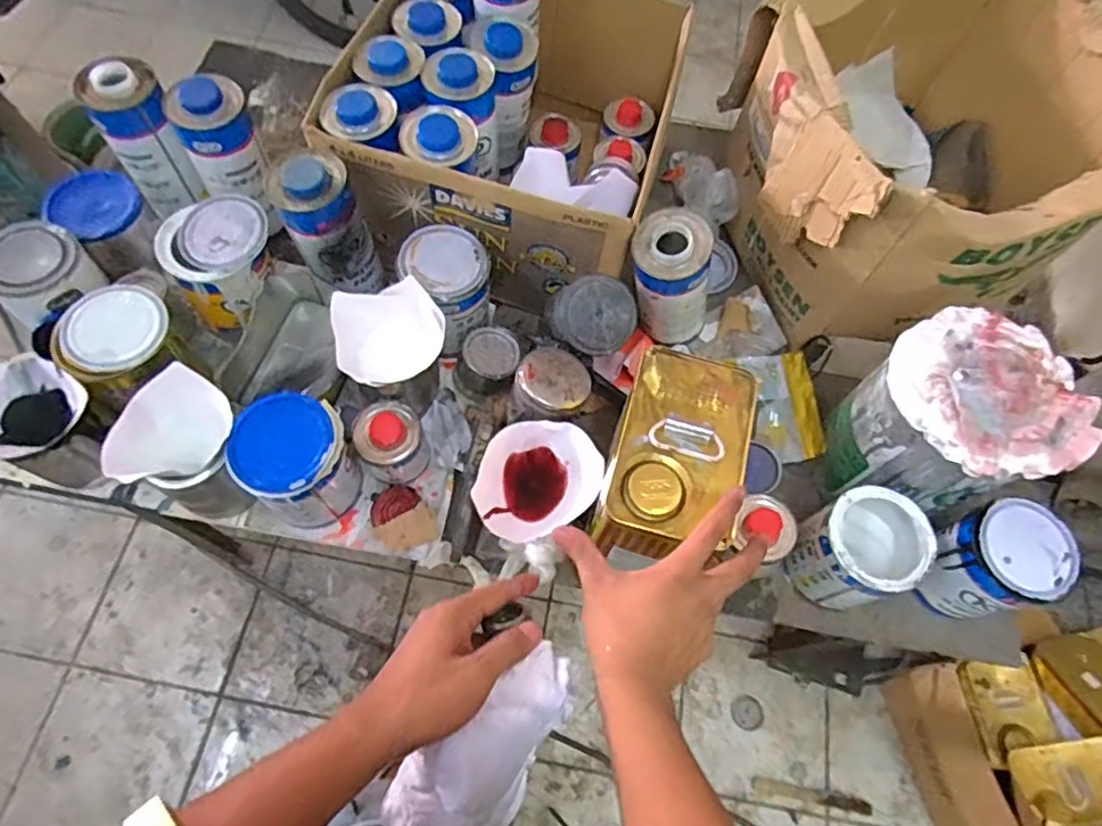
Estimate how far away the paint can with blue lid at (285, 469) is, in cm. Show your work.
Endpoints: (293, 392), (293, 527)
True span ≈ 14.1 cm
Span in pixels = 527 - 392 = 135 px
Focal length ≈ 640 px
Distance from the camera = focal length * true span / span in pixels = 640 * 14.1 / 135 = 66.8 cm
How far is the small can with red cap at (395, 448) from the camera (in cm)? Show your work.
Endpoints: (390, 401), (390, 484)
True span ≈ 9.2 cm
Span in pixels = 484 - 401 = 83 px
Distance from the camera = focal length * true span / span in pixels = 640 * 9.2 / 83 = 70.9 cm
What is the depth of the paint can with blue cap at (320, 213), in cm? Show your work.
Endpoints: (296, 151), (352, 292)
True span ≈ 17.5 cm
Span in pixels = sqrt((352 - 296)^2 + (292 - 151)^2) = 152 px
Distance from the camera = focal length * true span / span in pixels = 640 * 17.5 / 152 = 73.7 cm
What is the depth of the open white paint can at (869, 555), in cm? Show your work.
Endpoints: (785, 559), (935, 559)
True span ≈ 15.9 cm
Span in pixels = 935 - 785 = 150 px
Distance from the camera = focal length * true span / span in pixels = 640 * 15.9 / 150 = 67.8 cm
